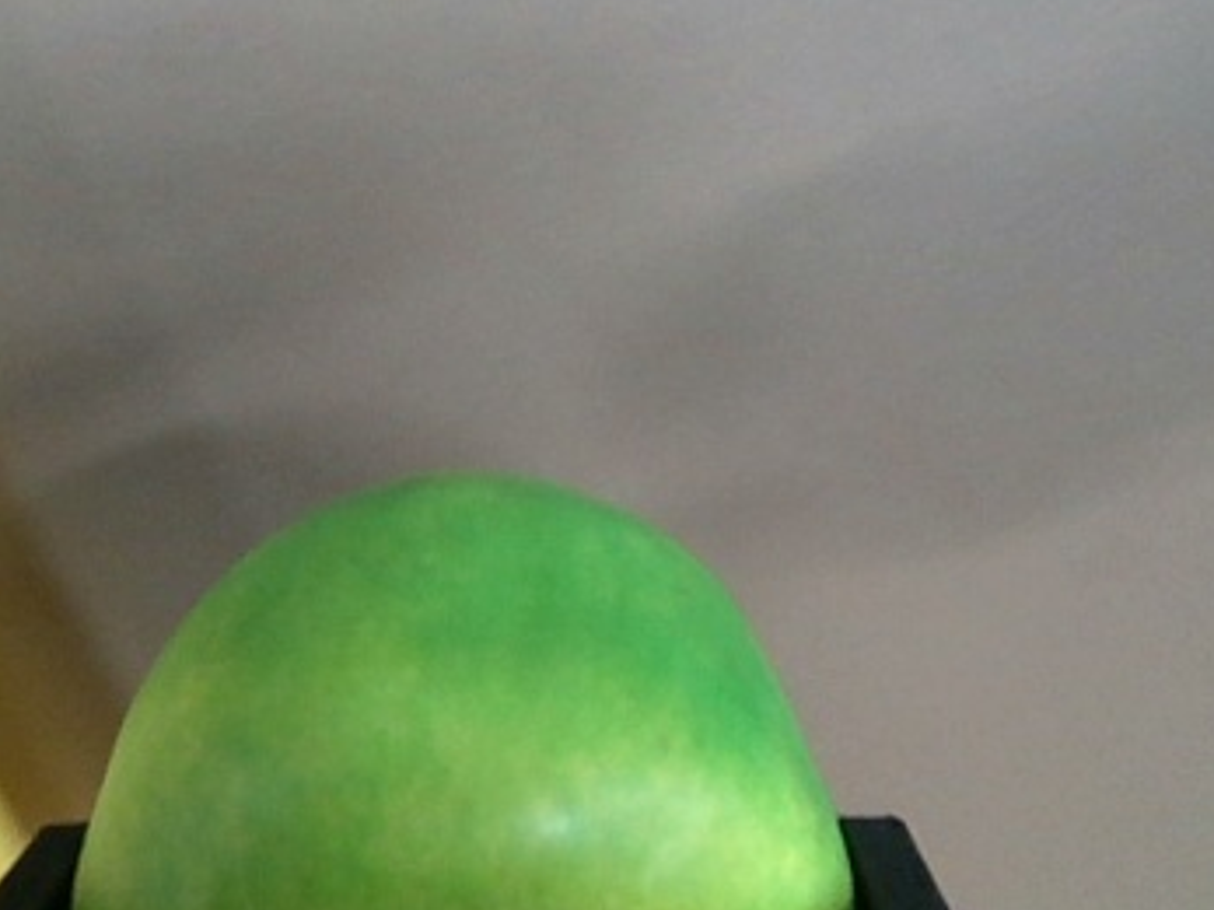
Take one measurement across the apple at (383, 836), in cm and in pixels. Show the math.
Actual span ≈ 7.2 cm
Opposite edges: (89, 836), (837, 836)
Span in pixels = 837 - 89 = 748 px
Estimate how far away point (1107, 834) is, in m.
0.30
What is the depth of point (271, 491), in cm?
26.4
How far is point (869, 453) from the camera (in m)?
0.27
